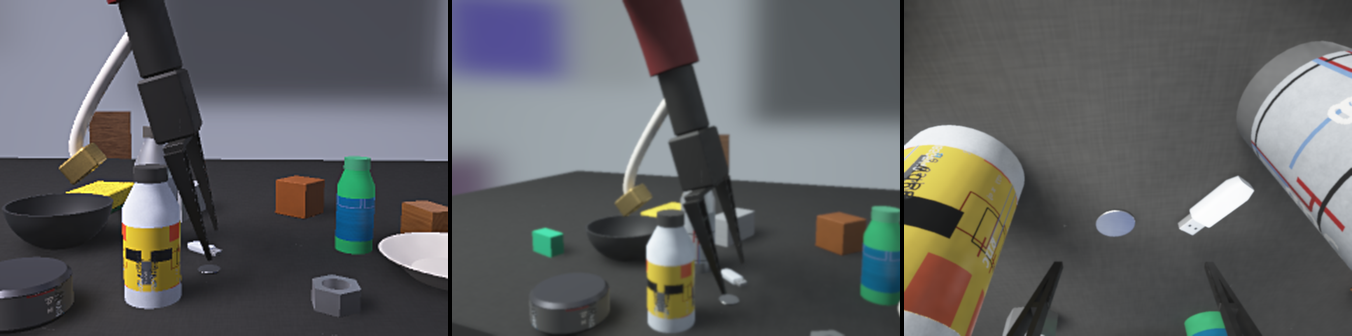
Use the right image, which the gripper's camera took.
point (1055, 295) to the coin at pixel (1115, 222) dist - 0.102 metres
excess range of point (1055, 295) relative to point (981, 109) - 0.101 metres
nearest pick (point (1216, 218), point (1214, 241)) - Point (1216, 218)
